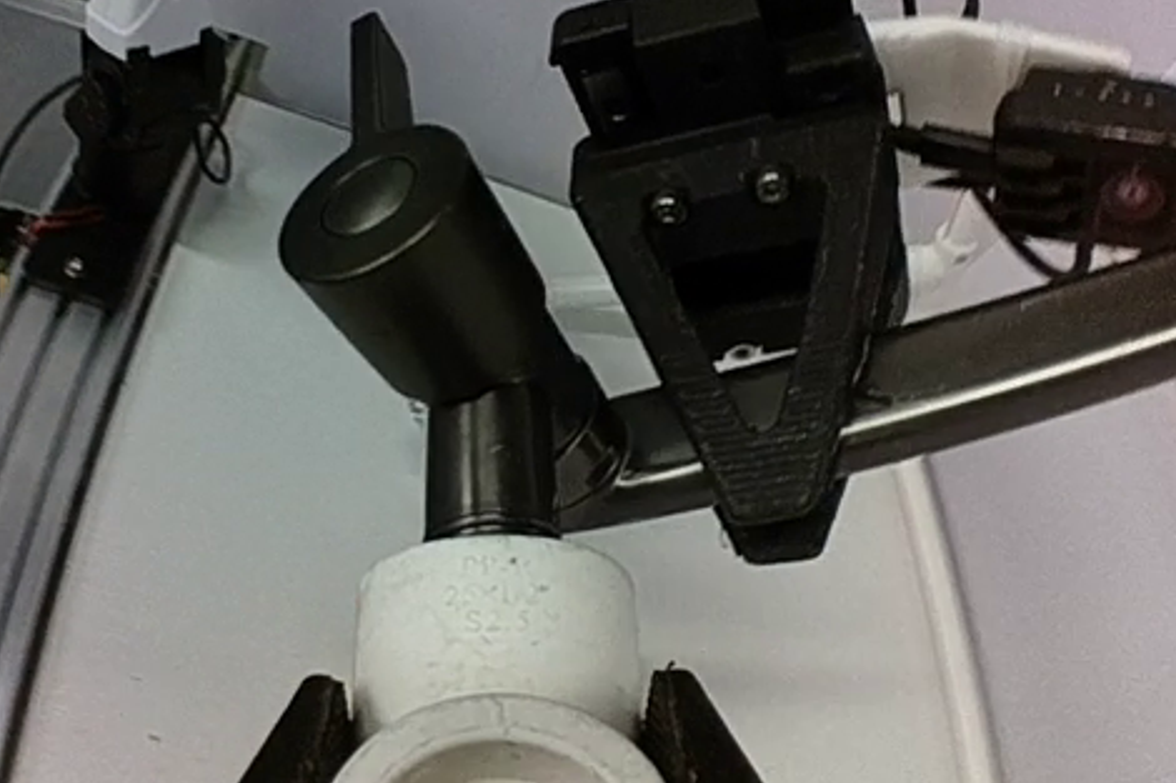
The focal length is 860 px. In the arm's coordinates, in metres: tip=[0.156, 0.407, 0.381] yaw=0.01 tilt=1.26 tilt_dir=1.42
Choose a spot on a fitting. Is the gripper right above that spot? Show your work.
Fitting: pixel (491, 676)
Spot straight below the gripper: (520, 705)
Offset right in the picture ≈ -0.008 m
Offset up in the picture ≈ 0.000 m
Picture right, in the arm's axes = (cos(yaw), sin(yaw)) = (cos(0.01), sin(0.01)) = (1.000, 0.010)
Picture up, in the arm's axes = (-sin(yaw), cos(yaw)) = (-0.010, 1.000)
Move = offset right × picture right + offset up × picture up = -0.008 × (1.000, 0.010) + 0.000 × (-0.010, 1.000) = (-0.008, 0.000) m
Target = tip + move = (0.156, 0.407) + (-0.008, 0.000) = (0.148, 0.407) m
Length of the move = √((-0.008)² + 0.000²) = 0.008 m
Lined up (within 0.02 m)? 0.008 < 0.02, so yes
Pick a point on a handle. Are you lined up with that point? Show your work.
Handle: pixel (1124, 328)
Spot straight below the gripper: (520, 705)
Offset right in the picture ≈ 0.090 m
Offset up in the picture ≈ 0.049 m
Picture right, in the arm's axes = (cos(yaw), sin(yaw)) = (cos(0.01), sin(0.01)) = (1.000, 0.010)
Picture up, in the arm's axes = (-sin(yaw), cos(yaw)) = (-0.010, 1.000)
Move = offset right × picture right + offset up × picture up = 0.090 × (1.000, 0.010) + 0.049 × (-0.010, 1.000) = (0.090, 0.050) m
Target = tip + move = (0.156, 0.407) + (0.090, 0.050) = (0.246, 0.457) m
Length of the move = √(0.090² + 0.050²) = 0.103 m
Lined up (within 0.02 m)? 0.103 ≥ 0.02, so no
